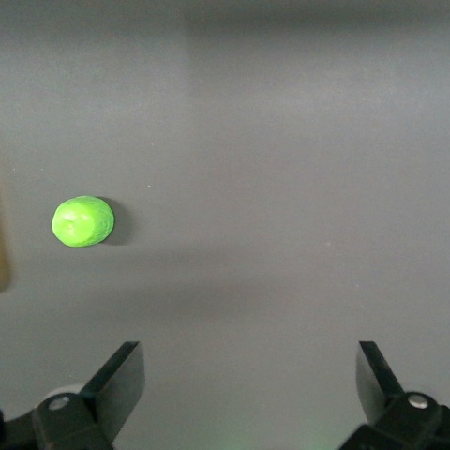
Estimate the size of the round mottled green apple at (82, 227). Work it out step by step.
True size: about 7.3 cm
Endpoints: (82, 196), (82, 246)
Size in pixels = 246 - 196 = 50 px
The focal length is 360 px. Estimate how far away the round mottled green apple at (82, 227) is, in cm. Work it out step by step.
Distance from the camera = focal length * true size / size in pixels = 360 * 7.3 / 50 = 52.6 cm
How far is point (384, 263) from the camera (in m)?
0.582
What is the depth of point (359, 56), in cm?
51.4
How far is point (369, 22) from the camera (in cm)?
50.4
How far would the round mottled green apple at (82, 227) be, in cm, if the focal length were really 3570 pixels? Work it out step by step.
Distance from the camera = focal length * true size / size in pixels = 3570 * 7.3 / 50 = 521.2 cm
